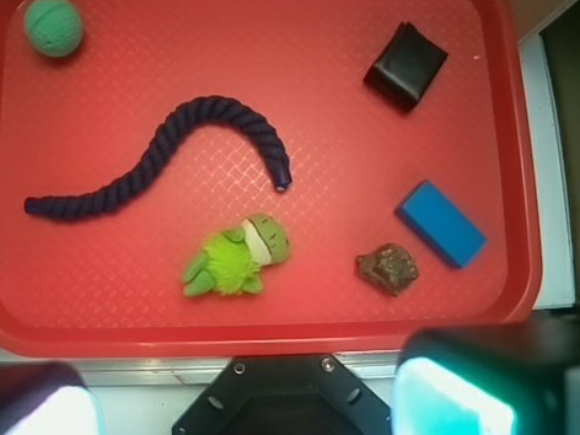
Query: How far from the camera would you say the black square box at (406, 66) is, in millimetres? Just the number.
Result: 291
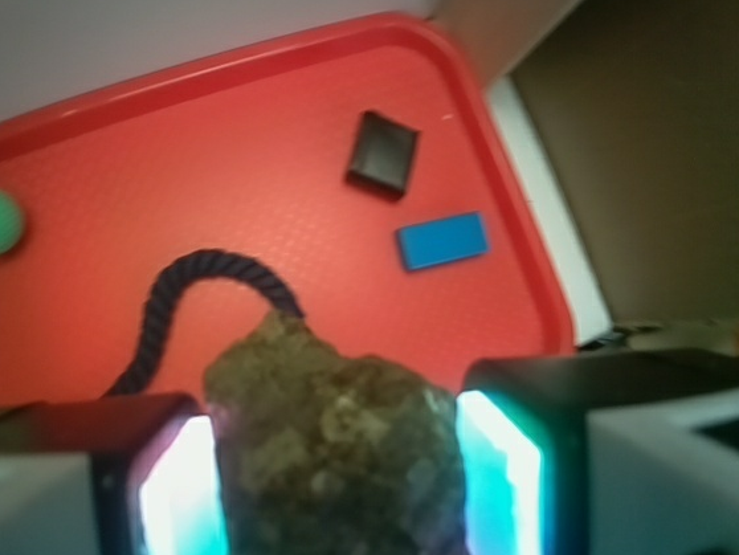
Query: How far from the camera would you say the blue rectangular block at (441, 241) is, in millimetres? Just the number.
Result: 298
